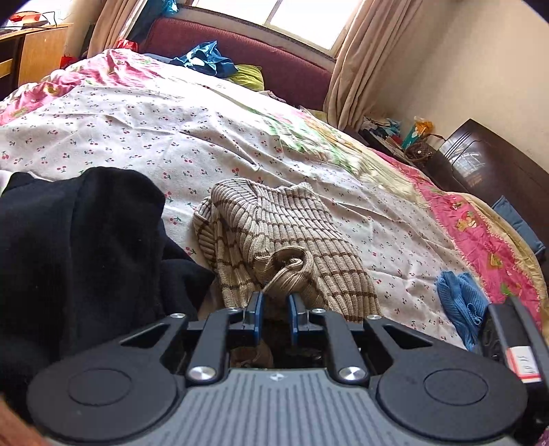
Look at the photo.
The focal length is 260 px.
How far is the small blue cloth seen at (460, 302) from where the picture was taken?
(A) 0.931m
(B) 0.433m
B
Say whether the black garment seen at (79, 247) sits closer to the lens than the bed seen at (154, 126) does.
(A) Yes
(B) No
A
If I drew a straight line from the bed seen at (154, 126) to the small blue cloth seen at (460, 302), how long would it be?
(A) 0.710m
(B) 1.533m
A
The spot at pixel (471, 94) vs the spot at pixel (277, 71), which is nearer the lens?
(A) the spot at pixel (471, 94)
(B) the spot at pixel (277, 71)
A
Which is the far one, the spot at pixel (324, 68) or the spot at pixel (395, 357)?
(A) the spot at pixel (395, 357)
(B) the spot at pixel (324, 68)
B
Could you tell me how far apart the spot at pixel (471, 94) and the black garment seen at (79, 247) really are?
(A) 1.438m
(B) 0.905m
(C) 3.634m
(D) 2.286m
D
